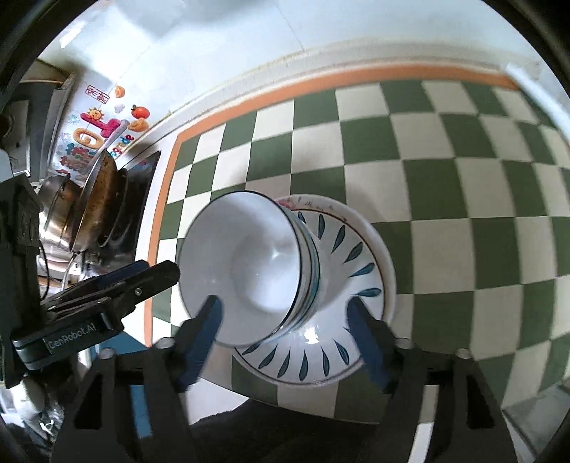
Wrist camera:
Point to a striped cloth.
No striped cloth visible
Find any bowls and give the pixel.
x=249, y=267
